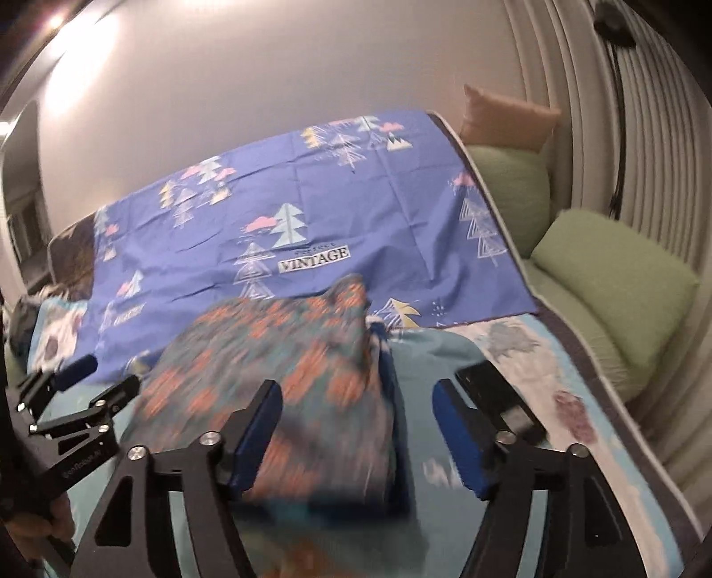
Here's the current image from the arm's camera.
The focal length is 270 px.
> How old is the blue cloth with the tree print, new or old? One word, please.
Unknown
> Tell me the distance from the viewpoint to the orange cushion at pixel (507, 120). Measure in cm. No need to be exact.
66 cm
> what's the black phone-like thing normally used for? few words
Calls, messages and apps
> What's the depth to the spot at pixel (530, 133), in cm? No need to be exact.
69 cm
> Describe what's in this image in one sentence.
Black gripper jaws with blue pads are in front of a dark floral-patterned fabric item on a couch or bed with a blue tree-print cloth, a black phone and green cushions around it.
